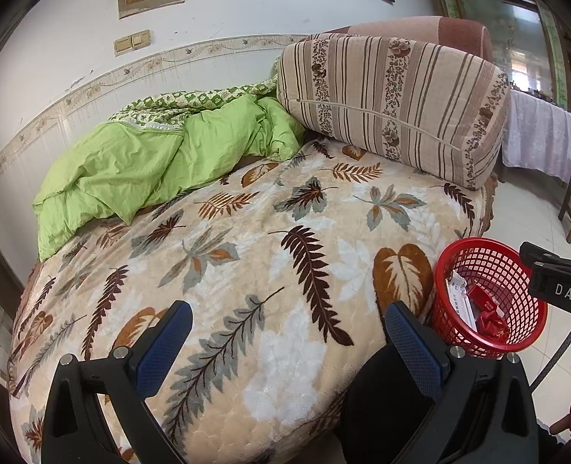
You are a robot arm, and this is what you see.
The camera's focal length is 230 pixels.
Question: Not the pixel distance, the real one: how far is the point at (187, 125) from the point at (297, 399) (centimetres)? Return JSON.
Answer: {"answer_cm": 83.0}

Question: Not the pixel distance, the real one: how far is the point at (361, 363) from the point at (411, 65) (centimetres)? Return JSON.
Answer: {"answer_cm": 60.7}

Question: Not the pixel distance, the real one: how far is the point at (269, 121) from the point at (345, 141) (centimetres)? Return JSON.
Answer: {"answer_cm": 29.9}

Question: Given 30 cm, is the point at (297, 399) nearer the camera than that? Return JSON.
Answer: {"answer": true}

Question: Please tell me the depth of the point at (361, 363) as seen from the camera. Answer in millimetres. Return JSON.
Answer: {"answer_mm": 213}

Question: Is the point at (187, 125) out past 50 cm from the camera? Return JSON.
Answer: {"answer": true}

